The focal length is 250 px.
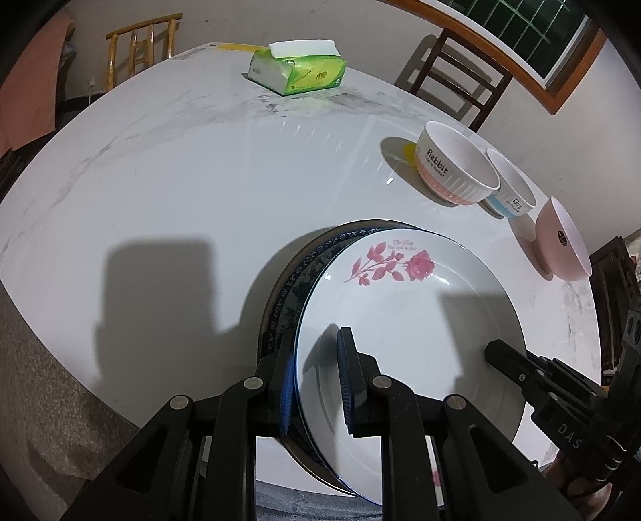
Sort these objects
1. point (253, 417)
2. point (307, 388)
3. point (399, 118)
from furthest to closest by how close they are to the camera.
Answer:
point (399, 118)
point (307, 388)
point (253, 417)

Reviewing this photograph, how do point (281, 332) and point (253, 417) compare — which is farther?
point (281, 332)

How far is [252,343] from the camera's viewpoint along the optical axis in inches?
5.84

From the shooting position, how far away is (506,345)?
131mm

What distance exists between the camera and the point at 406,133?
327mm

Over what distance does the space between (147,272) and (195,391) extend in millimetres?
90

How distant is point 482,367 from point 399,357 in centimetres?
7.5

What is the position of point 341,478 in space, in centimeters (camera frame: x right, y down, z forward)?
(0.9, 8.5, 7.5)

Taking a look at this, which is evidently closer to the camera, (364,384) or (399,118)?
(364,384)

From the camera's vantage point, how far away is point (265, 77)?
11.11 inches

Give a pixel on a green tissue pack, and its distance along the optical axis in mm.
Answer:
(296, 72), 261 mm

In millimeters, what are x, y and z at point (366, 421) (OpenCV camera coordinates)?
(14, 46, 65)

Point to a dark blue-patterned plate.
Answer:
(296, 280)

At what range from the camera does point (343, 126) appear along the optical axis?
284 mm

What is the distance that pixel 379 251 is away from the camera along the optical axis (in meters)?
0.147

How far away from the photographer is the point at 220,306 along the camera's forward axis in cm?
15.3

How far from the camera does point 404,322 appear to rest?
0.482 feet

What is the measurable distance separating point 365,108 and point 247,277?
343 mm

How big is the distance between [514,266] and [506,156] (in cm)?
116.0
